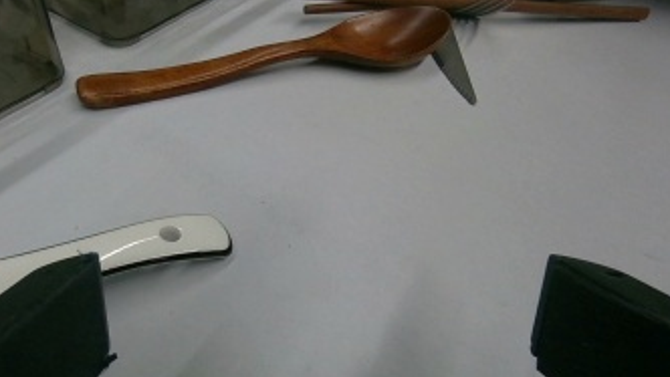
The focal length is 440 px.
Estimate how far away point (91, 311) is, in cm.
7.6
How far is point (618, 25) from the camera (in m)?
0.287
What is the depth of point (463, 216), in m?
0.167
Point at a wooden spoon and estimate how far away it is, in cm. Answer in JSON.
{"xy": [382, 39], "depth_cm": 21.0}
